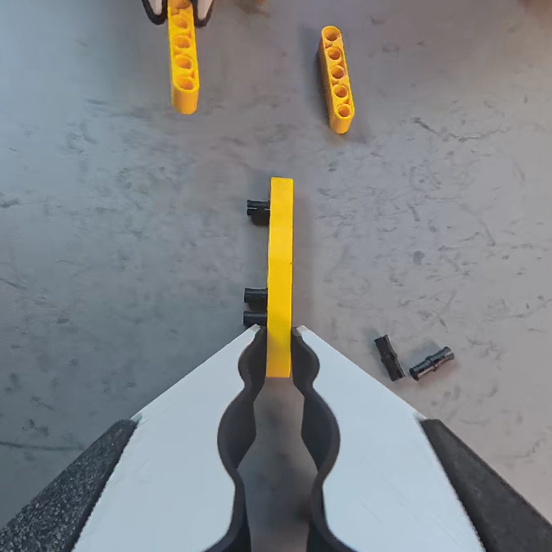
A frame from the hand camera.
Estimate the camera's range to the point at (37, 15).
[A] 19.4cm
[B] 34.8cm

[A] 19.4cm

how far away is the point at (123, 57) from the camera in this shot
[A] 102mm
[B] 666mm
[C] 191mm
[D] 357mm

[C] 191mm

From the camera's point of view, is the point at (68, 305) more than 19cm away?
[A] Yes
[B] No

[B] No

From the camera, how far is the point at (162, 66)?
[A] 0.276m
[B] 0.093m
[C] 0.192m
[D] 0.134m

[C] 0.192m

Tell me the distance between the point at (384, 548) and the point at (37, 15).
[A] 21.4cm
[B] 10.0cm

[A] 21.4cm

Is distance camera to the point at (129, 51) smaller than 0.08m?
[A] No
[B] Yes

[A] No

